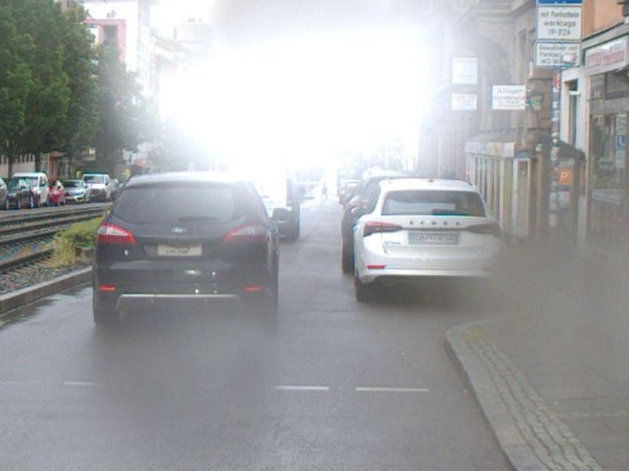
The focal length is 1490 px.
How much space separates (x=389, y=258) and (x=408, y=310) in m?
0.63

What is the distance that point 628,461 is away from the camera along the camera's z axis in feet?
26.0

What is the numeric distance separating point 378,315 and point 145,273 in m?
4.69

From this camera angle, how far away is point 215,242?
13.4 metres

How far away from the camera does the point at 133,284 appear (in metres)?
13.4

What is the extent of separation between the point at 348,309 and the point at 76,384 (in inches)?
254

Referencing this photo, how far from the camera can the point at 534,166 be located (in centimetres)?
3259

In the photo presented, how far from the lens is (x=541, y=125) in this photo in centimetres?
3253

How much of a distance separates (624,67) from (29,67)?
2302 inches

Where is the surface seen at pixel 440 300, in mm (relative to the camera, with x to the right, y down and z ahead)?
(1444, 717, 17638)

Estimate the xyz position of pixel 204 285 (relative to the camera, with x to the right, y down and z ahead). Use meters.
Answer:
(-0.99, 0.43, 13.41)

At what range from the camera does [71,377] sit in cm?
1103

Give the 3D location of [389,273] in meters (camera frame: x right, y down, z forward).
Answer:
(0.84, 0.41, 17.44)

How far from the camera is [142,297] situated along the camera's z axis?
13.3m

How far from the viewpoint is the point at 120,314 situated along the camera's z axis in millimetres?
13498

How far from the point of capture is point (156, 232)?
13372mm

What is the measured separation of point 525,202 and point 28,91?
45.7 m
